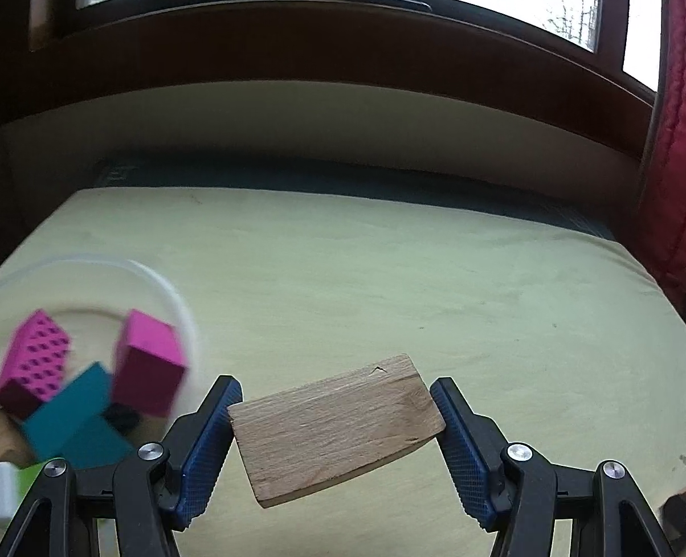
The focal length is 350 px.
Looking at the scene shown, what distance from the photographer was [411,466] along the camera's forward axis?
0.511ft

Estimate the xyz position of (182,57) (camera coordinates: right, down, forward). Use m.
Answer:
(-0.204, -0.288, 0.351)

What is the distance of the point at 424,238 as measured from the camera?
1.085 ft

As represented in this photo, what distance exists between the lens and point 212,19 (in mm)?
325

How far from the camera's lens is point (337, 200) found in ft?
1.22

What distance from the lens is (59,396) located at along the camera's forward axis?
121 millimetres

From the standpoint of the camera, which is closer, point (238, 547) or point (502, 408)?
point (238, 547)

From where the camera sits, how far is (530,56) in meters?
0.36

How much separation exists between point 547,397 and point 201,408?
8.29 inches

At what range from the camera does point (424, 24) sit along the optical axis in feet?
1.12

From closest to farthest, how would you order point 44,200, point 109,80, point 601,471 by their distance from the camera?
point 601,471
point 109,80
point 44,200

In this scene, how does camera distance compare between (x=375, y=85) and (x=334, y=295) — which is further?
(x=375, y=85)

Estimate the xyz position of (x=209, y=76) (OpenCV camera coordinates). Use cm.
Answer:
(-16.9, -26.2, 37.2)

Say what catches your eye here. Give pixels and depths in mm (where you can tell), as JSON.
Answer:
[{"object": "yellow-green cloth", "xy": [390, 291], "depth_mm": 265}, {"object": "clear round container", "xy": [174, 303]}, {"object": "pale wooden plank", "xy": [335, 442], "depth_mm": 89}]

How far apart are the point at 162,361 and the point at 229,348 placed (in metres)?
0.07

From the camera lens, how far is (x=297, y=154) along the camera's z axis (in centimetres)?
45.9

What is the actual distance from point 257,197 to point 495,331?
0.27m

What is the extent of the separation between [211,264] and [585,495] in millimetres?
274
